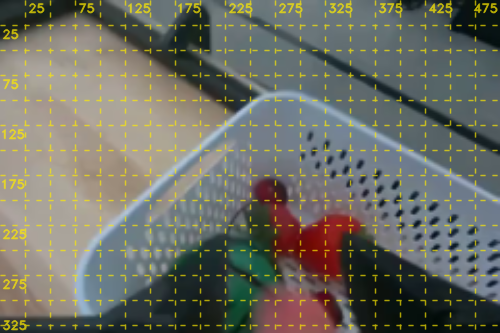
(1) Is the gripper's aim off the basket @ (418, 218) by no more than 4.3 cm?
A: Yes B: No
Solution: B: No
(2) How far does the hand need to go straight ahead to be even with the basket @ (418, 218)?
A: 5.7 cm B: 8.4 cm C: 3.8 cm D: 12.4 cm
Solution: B: 8.4 cm
